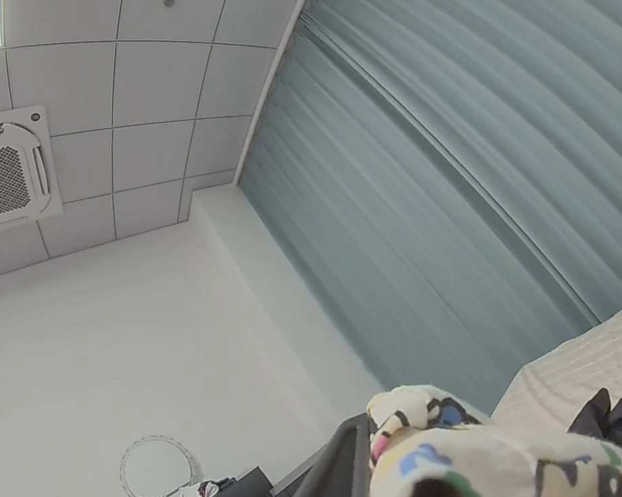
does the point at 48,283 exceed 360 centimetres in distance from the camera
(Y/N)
N
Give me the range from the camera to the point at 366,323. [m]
2.492 metres
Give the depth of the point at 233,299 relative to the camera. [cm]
298.3 centimetres
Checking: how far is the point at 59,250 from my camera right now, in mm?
2630 millimetres
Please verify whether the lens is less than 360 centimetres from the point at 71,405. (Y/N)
Y
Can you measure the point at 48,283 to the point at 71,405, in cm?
101.2 centimetres
